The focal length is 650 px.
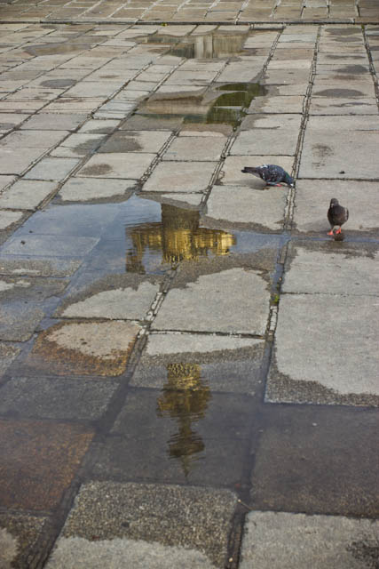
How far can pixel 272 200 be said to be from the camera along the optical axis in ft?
22.1

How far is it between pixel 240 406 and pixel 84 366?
3.50ft

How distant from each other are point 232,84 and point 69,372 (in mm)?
8209

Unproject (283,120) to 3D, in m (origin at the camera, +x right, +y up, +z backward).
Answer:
(1.34, 2.33, -9.26)

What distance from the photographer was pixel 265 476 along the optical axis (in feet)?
10.8

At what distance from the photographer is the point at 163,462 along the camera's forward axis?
3.40 meters

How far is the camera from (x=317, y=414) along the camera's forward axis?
3699 millimetres

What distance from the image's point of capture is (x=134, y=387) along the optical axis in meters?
3.99

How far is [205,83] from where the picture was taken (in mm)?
11320

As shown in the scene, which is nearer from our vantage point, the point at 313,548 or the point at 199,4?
the point at 313,548

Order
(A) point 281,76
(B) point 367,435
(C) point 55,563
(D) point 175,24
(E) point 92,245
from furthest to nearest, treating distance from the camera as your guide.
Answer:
(D) point 175,24 > (A) point 281,76 > (E) point 92,245 > (B) point 367,435 > (C) point 55,563

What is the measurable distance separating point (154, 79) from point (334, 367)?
28.9 ft

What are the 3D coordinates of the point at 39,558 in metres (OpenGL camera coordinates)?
(-0.67, -1.22, -2.90)

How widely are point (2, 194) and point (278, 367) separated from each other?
4.22 meters

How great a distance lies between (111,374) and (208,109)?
665 centimetres

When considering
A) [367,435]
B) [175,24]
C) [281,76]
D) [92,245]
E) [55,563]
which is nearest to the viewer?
[55,563]

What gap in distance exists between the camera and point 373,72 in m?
11.7

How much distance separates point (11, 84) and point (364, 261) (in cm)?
841

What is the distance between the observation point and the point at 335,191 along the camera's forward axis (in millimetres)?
6852

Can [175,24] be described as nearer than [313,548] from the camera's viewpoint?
No

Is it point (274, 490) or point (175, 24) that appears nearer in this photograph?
point (274, 490)

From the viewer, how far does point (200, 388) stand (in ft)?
12.9

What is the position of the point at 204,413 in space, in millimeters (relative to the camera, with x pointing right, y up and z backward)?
(87, -741, -3738)
